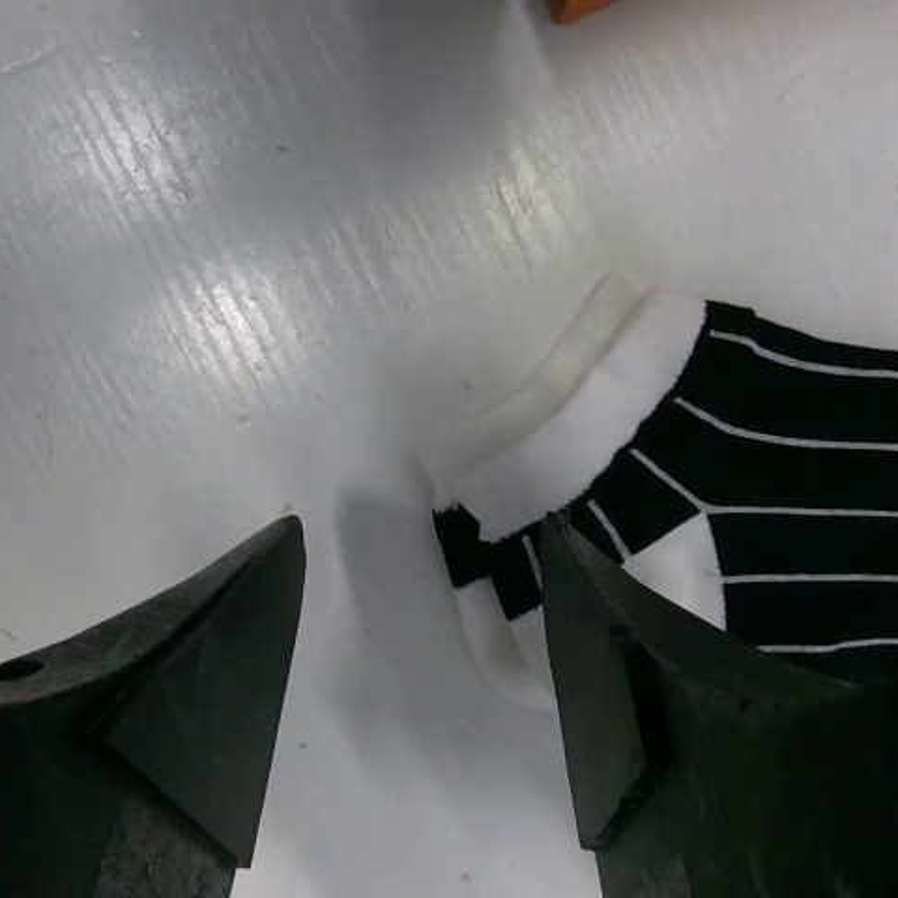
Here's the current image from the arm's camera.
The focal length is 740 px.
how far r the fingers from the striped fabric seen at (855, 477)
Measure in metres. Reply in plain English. The distance separating the striped fabric seen at (855, 477) from the fingertips is 0.097 metres.
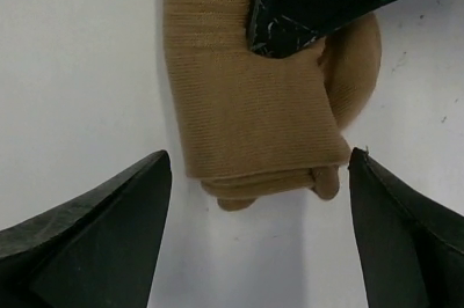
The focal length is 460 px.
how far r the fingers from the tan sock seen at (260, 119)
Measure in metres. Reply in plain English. The distance separating the tan sock seen at (260, 119) from the fingertips is 0.014 metres.
